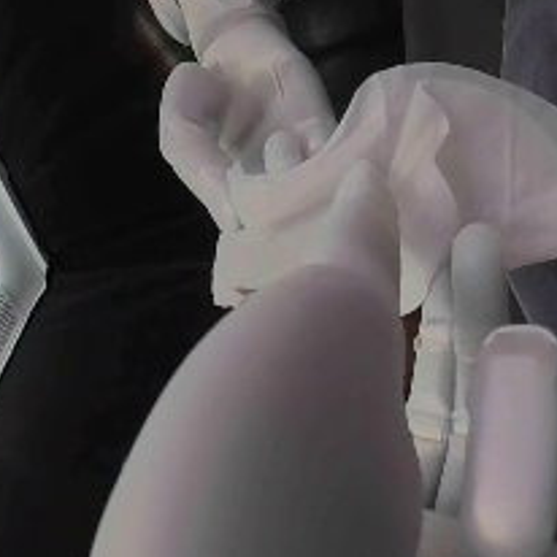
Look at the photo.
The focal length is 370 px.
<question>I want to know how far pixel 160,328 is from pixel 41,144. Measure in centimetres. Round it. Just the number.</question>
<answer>77</answer>
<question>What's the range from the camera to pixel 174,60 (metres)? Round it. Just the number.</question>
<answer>1.02</answer>
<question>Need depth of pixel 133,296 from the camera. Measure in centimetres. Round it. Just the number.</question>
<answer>120</answer>
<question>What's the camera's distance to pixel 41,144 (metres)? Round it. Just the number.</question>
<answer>1.23</answer>
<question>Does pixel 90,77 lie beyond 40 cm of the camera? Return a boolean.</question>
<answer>True</answer>
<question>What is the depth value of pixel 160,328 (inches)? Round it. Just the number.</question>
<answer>42</answer>
